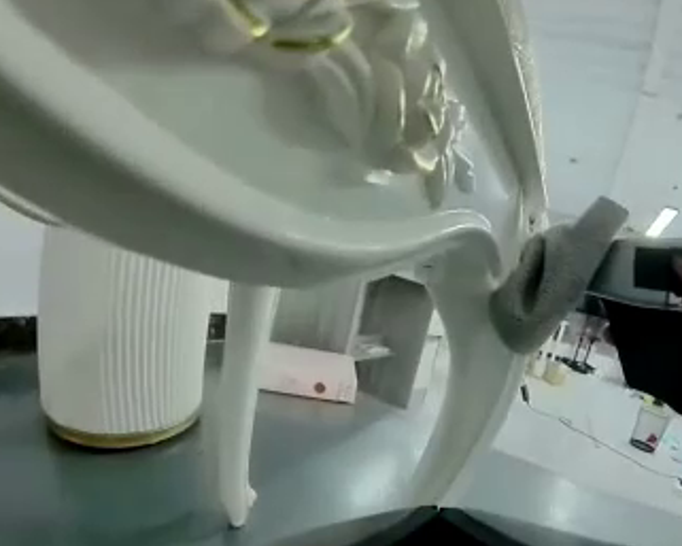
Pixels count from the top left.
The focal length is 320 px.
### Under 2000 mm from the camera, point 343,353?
Yes.

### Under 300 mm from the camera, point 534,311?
Yes.

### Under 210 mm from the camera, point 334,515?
No.

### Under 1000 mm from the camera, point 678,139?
No.

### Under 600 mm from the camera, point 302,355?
No.

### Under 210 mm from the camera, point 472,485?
No.

